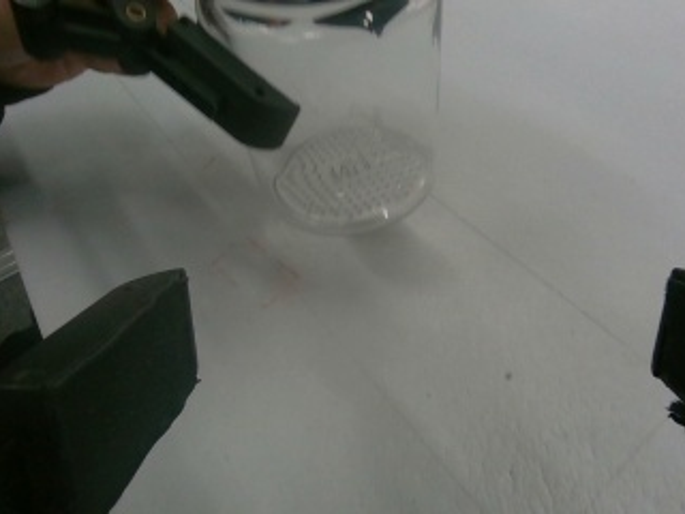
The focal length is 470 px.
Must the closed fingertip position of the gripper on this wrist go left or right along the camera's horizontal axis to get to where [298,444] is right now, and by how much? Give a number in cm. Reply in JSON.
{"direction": "left", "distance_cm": 3.5}

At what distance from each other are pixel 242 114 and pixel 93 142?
234 mm

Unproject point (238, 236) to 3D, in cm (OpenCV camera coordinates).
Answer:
(-5.6, -1.1, 26.0)

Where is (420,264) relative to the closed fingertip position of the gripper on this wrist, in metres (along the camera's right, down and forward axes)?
(0.022, -0.003, 0.122)

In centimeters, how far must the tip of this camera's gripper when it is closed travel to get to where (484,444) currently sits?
10.1

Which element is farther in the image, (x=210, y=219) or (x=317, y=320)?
(x=210, y=219)

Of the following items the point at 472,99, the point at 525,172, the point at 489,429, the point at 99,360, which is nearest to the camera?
the point at 99,360

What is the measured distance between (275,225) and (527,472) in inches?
6.74

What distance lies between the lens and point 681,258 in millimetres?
213

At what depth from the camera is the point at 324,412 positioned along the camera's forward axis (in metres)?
0.19

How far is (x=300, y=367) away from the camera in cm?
20.8

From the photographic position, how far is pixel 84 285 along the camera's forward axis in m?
0.25

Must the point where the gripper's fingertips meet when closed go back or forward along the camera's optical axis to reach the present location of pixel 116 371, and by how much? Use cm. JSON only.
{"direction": "back", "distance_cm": 4.3}

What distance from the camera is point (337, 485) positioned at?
0.18m

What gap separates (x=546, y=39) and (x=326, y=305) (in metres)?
0.28

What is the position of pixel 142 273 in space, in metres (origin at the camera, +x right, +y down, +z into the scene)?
(-0.104, 0.008, 0.252)

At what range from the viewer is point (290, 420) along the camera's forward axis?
0.637 ft

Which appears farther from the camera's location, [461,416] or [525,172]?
[525,172]

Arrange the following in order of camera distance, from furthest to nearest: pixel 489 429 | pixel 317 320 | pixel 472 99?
pixel 472 99, pixel 317 320, pixel 489 429

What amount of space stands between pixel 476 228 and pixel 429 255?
0.102 ft

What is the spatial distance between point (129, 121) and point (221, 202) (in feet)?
0.39

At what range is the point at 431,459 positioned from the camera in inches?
6.97

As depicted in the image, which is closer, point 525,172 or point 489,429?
point 489,429

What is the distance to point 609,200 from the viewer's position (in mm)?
241

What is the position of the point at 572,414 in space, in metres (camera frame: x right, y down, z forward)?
(0.092, 0.063, 0.179)

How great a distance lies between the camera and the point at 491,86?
0.31 meters

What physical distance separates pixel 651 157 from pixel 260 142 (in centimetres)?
23.4
